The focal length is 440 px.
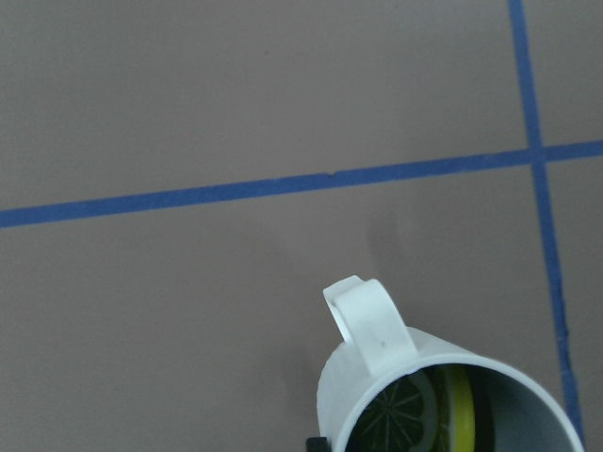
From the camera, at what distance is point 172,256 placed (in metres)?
0.260

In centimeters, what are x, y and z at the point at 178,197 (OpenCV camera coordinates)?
(-7.4, -1.9, 26.2)

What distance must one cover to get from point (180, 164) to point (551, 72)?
0.805 feet

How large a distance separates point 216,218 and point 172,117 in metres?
0.067

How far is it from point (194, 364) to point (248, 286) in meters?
0.055

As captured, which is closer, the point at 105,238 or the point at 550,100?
the point at 105,238

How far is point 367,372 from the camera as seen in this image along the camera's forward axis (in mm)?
174

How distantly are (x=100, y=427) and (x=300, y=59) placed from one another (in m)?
0.248

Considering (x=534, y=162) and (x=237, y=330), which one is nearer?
(x=237, y=330)

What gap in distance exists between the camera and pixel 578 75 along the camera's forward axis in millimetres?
286

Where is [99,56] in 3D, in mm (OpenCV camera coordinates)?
(-122, -104, 262)

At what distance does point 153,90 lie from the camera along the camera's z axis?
0.264 metres

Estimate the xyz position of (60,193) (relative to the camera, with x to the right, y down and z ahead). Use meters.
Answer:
(-0.141, -0.021, 0.257)

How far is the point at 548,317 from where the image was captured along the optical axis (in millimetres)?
276

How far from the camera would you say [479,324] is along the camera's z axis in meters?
0.272

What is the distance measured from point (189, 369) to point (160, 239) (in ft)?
0.257

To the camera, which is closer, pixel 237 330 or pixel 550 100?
pixel 237 330

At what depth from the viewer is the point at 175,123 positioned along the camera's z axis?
0.264 meters

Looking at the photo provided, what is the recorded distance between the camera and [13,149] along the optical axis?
25.6 cm

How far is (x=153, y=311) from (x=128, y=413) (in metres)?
0.060

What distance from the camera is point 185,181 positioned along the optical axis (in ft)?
0.862
